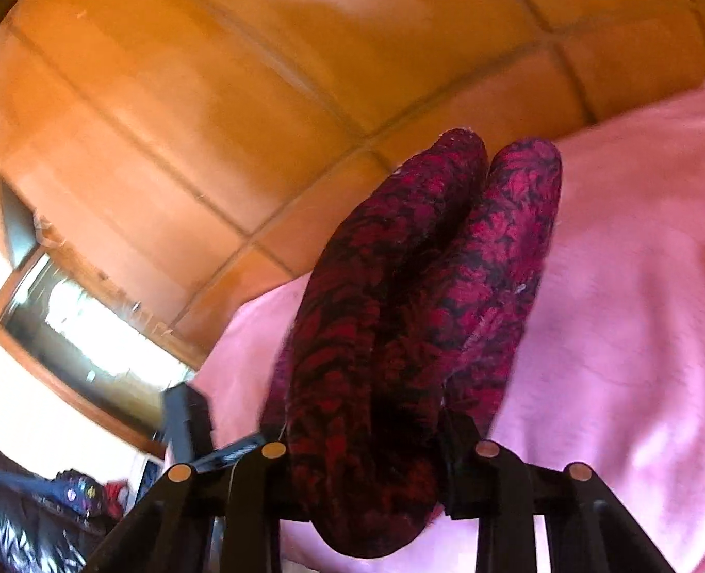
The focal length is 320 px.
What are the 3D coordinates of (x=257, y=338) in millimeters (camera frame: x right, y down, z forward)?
(-248, 129, 790)

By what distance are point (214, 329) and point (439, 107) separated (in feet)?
3.692

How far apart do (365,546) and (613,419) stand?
0.206 meters

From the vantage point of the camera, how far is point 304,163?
23.53 inches

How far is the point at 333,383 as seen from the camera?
0.077 meters

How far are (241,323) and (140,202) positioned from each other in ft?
1.679

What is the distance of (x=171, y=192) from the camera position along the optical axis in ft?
2.392

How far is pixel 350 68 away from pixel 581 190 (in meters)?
0.398

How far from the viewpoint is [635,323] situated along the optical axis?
0.183 m

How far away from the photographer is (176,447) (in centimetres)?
25.3

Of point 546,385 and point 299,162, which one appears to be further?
point 299,162

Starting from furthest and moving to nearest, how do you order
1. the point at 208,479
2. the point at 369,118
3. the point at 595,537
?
the point at 369,118
the point at 208,479
the point at 595,537

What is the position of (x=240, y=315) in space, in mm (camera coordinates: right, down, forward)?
(-387, 95, 1043)

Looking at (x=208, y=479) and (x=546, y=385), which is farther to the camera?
(x=546, y=385)

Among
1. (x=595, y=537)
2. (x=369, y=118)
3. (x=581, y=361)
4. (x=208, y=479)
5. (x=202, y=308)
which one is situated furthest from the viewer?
(x=202, y=308)

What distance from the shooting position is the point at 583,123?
0.377m

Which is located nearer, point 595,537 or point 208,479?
point 595,537

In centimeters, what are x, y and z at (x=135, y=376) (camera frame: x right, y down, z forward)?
(-210.8, 79.4, 244.6)

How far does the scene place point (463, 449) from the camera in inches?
3.06

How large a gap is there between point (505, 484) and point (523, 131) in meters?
0.544

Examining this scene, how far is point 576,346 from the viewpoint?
0.212 m

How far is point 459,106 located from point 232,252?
2.221ft

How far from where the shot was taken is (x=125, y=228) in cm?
88.4
